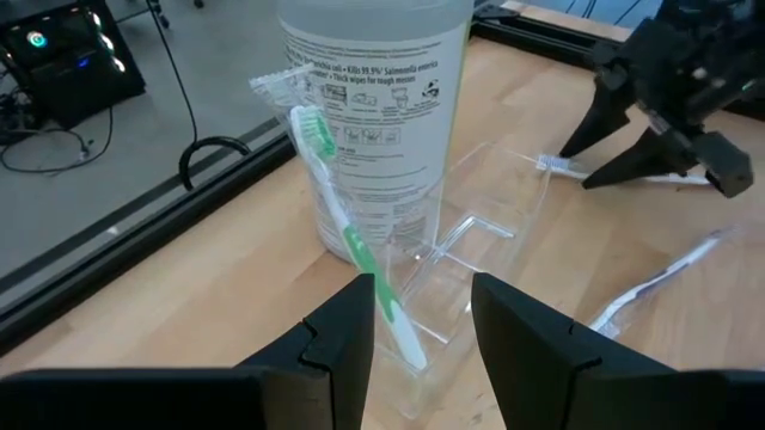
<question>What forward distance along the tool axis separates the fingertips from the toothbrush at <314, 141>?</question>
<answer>8.7 cm</answer>
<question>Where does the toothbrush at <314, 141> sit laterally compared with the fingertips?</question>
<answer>4.4 cm to the left</answer>
